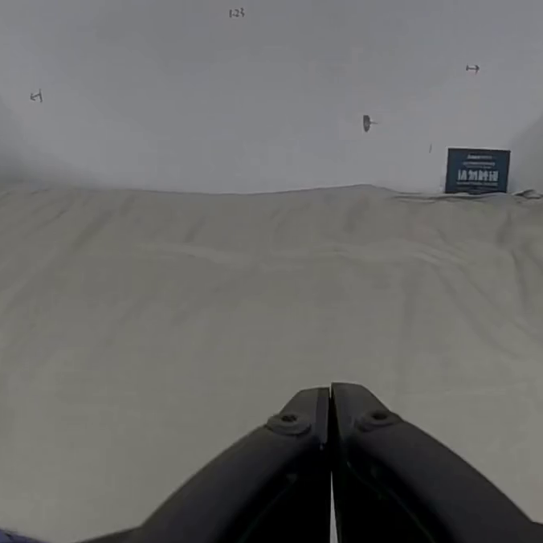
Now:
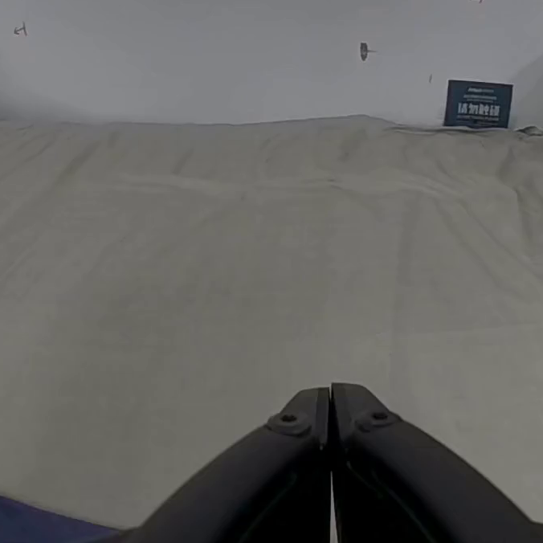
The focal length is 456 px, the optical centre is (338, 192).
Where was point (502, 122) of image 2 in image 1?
[501, 187]
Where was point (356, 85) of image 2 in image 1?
[359, 156]
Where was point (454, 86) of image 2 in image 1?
[453, 154]
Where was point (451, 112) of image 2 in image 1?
[451, 180]
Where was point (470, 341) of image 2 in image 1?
[468, 399]
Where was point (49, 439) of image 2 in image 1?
[73, 488]
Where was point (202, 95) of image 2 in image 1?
[211, 166]
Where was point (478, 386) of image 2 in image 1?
[475, 440]
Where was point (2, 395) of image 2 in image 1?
[27, 446]
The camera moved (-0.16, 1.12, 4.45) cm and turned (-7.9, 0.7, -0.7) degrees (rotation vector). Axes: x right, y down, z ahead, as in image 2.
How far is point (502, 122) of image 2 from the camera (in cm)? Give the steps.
Same point in image 1: (501, 187)
Lens distortion: too large to triangulate
Depth ≈ 116.8 cm
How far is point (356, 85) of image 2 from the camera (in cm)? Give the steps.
Same point in image 1: (359, 156)
Lens distortion: small
Corrected for the turn = (359, 156) rotated by (7.9, -0.7, 0.7) degrees = (355, 92)
Parallax in y = 92 - 85 = 7 px, too small to triangulate
Depth ≈ 113.1 cm
